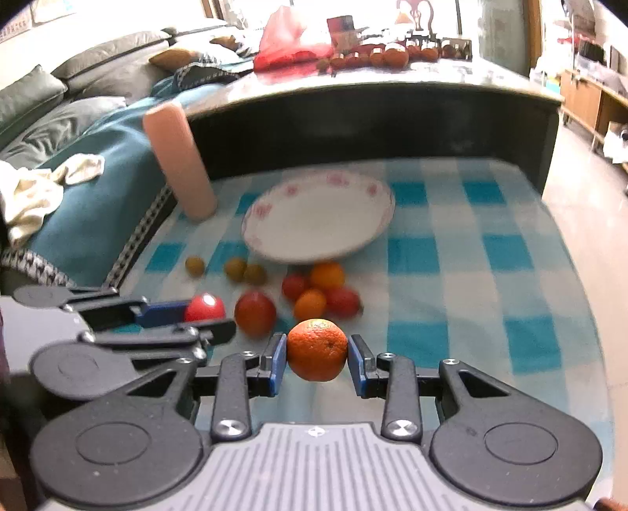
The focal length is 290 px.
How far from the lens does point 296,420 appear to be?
20.7 centimetres

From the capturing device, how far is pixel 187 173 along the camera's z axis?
1.159 ft

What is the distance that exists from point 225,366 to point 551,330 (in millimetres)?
268

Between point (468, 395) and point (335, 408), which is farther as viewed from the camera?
point (335, 408)

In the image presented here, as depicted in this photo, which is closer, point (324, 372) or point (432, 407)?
point (324, 372)

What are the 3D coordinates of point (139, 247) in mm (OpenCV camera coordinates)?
(-266, -40, 384)

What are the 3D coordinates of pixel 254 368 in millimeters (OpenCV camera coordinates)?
(-22, 34, 99)

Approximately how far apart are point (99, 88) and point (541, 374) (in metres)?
1.482

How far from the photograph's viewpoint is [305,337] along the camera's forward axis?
0.424ft

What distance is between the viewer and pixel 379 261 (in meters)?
0.298

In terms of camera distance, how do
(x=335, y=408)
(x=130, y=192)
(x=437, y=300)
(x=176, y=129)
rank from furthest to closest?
(x=130, y=192) > (x=176, y=129) > (x=437, y=300) > (x=335, y=408)

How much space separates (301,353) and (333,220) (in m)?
0.239

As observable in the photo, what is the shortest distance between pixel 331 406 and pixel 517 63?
2976 millimetres

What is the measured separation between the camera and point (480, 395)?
7.2 cm

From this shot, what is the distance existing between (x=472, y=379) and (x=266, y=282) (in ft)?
0.837

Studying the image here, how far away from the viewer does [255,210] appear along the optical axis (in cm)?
35.5

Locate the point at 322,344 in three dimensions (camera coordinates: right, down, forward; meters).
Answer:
(0.003, 0.032, 0.127)

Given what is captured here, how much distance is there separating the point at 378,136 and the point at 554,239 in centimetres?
27.7

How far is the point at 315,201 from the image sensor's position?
372 millimetres

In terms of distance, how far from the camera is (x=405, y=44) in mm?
415

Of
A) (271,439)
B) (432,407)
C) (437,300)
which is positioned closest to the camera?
(271,439)

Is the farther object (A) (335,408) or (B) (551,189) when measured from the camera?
(B) (551,189)

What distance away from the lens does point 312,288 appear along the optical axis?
0.911 feet
